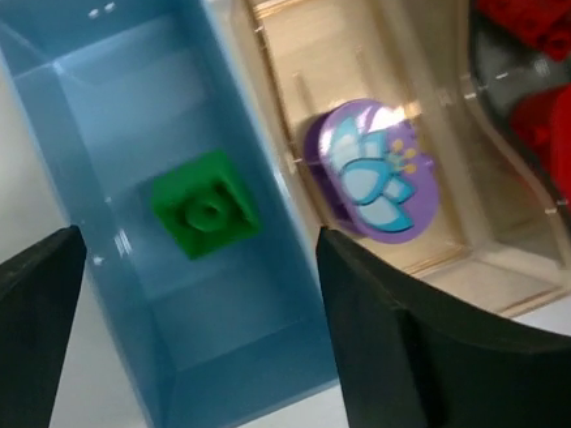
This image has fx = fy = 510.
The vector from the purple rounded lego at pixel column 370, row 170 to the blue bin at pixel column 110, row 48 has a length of 131 millimetres.
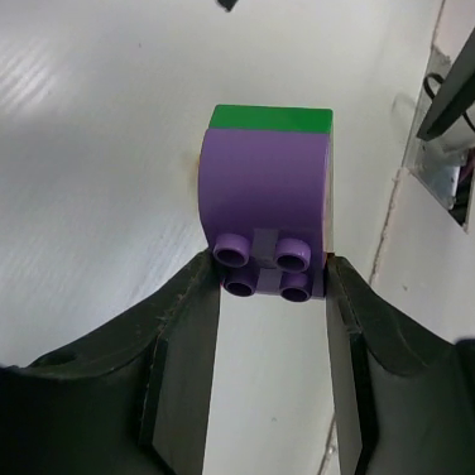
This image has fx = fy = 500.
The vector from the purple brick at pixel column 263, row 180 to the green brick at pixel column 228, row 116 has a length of 21 millimetres.
